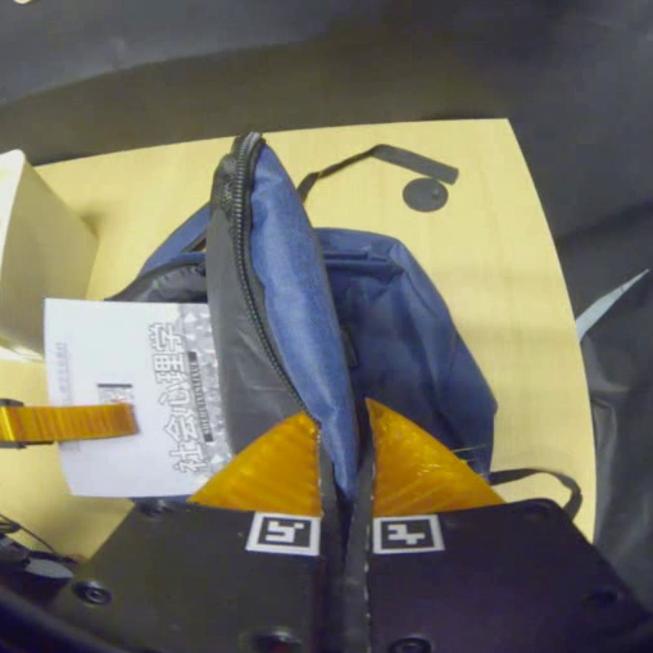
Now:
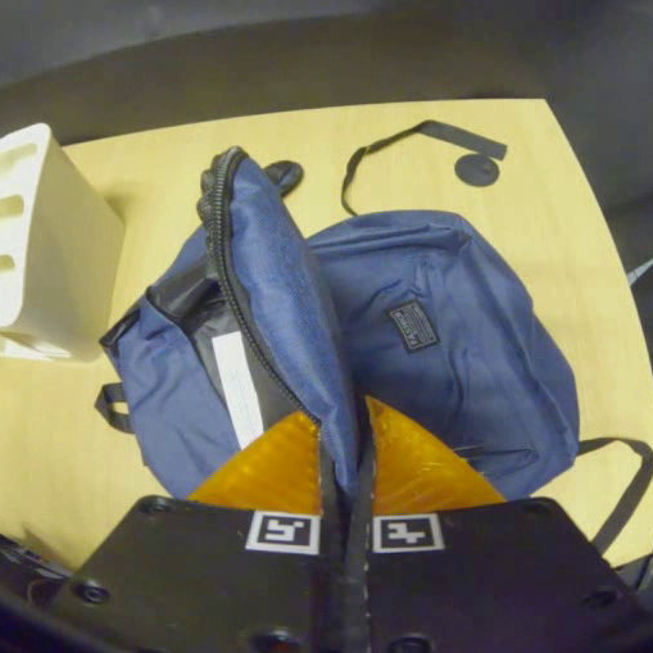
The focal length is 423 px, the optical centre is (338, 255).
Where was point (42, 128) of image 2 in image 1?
[18, 154]
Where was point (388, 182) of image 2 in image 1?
[335, 206]
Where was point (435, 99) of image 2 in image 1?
[391, 121]
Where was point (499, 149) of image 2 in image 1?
[450, 173]
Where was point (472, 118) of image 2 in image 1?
[427, 141]
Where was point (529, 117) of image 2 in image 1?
[487, 138]
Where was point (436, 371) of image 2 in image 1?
hidden
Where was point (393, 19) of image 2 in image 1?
[339, 45]
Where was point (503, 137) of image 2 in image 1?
[456, 161]
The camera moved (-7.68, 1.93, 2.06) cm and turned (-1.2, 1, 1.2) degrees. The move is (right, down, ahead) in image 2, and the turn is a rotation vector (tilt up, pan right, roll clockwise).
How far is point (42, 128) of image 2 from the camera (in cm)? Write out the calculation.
Match in image 1: (18, 154)
Lens distortion: too large to triangulate
Depth by eye ≈ 36.1 cm
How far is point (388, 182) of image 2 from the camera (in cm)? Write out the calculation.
Match in image 1: (335, 206)
Lens distortion: too large to triangulate
Depth by eye ≈ 51.2 cm
